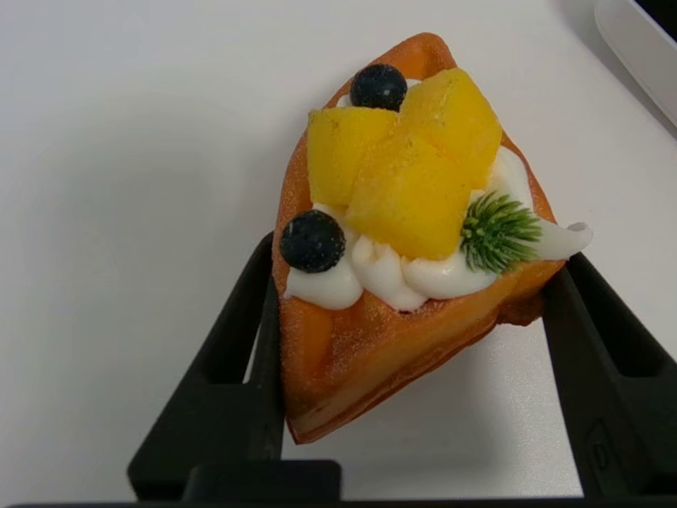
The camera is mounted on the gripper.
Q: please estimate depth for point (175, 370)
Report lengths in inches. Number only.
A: 5.6
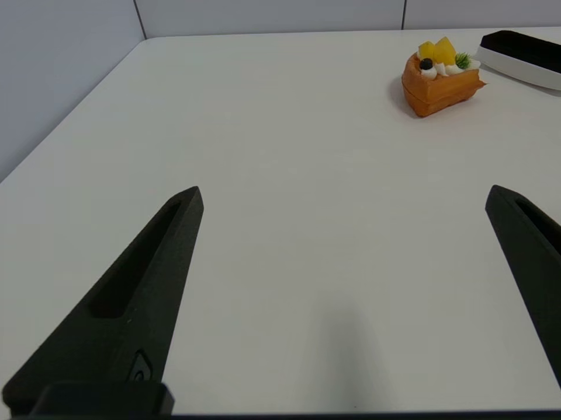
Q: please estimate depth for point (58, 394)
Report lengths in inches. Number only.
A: 2.4
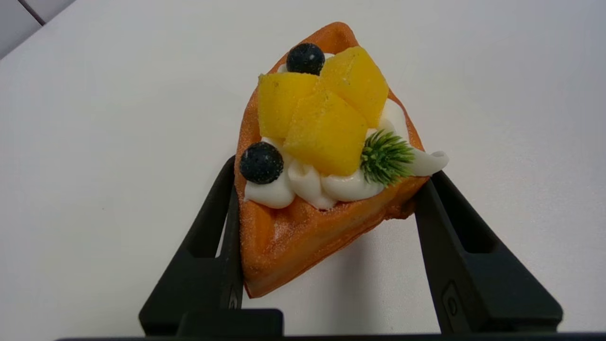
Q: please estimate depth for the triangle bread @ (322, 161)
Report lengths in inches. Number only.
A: 3.4
